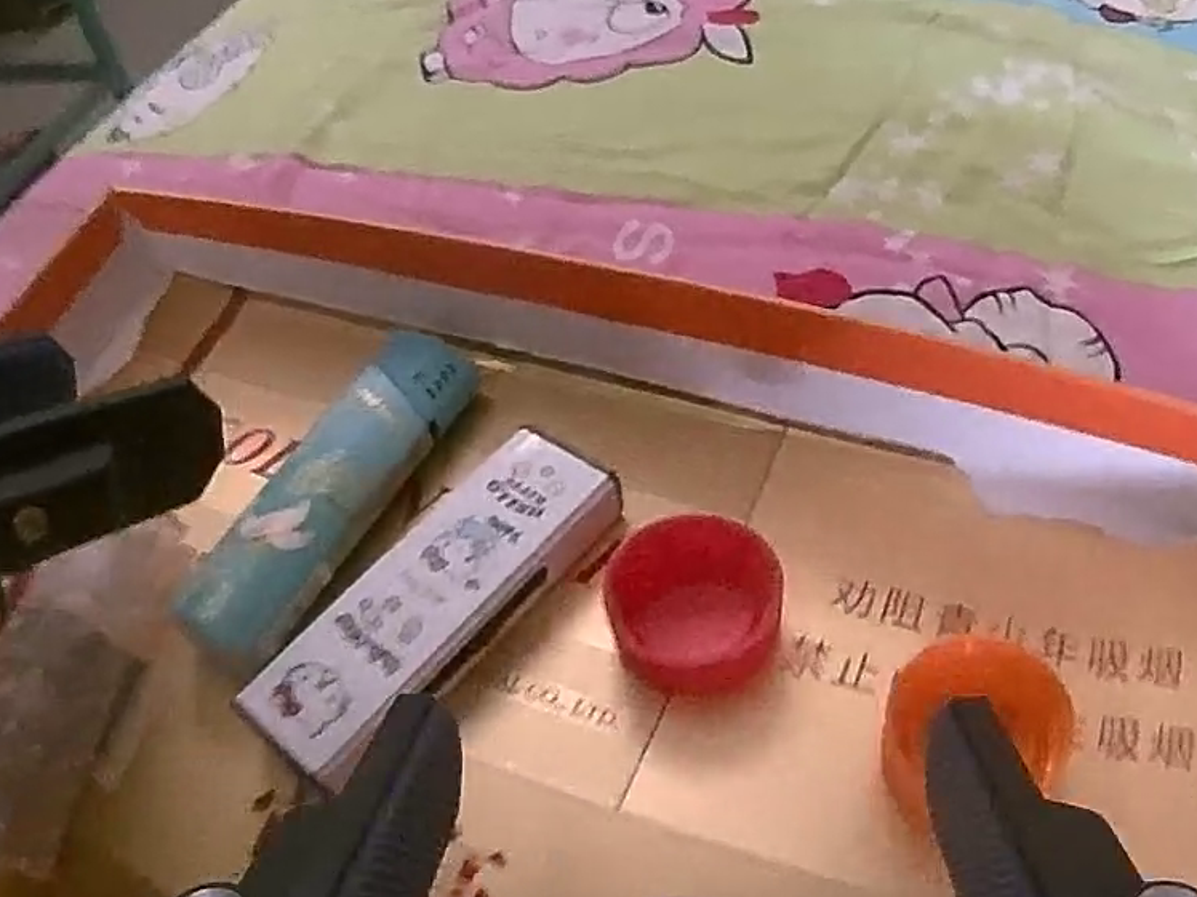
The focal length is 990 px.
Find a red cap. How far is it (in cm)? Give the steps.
Location: (692, 586)
Opposite edges: (692, 514), (692, 701)
Span in pixels = 701 - 514 = 187 px
Actual span: about 3.2 cm
Distance = focal length * actual span / span in pixels = 990 * 3.2 / 187 = 16.9 cm
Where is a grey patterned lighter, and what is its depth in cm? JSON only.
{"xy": [39, 739], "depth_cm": 14.7}
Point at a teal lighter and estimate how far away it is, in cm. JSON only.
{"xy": [325, 517], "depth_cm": 17.9}
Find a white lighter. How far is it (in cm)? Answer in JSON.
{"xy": [432, 613], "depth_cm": 16.3}
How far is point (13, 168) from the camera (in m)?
1.28
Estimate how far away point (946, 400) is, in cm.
17.7
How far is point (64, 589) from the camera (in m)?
0.16
